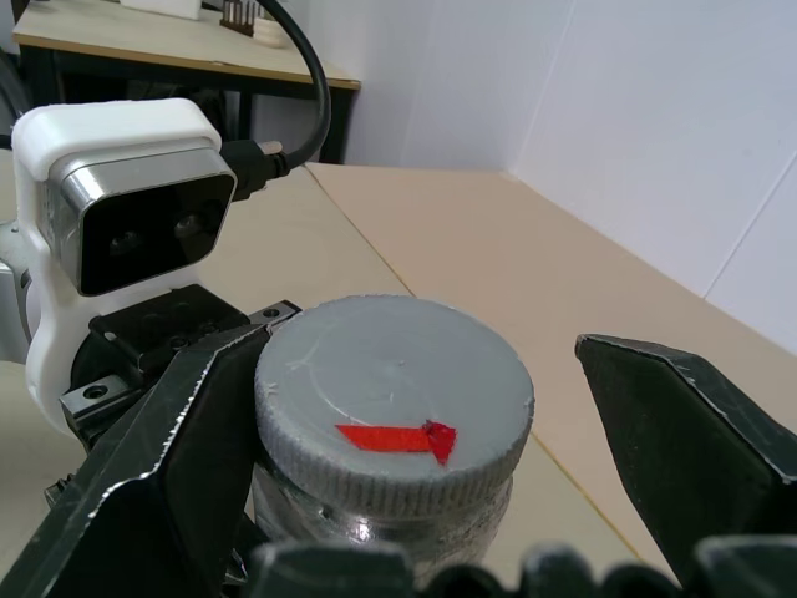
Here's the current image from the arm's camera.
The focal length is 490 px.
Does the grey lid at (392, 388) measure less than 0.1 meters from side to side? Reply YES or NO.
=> YES.
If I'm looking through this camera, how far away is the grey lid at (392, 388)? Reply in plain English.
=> The distance between the lens and the grey lid at (392, 388) is 3.1 inches.
